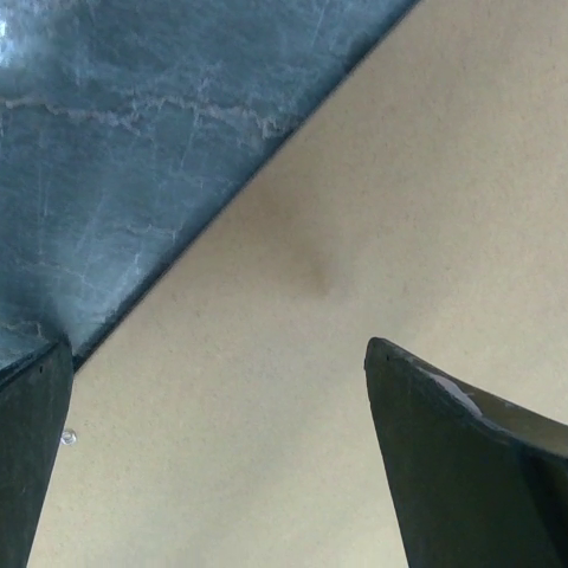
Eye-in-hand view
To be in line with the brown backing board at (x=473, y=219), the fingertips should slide 0.08 meters right.
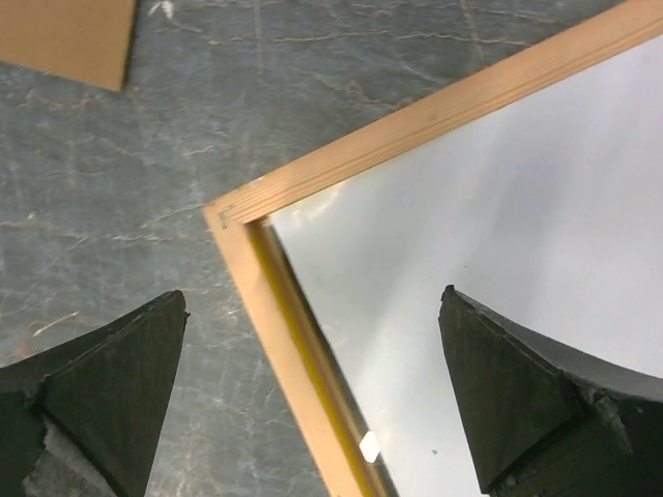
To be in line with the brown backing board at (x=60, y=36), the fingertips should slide 0.12 meters left.
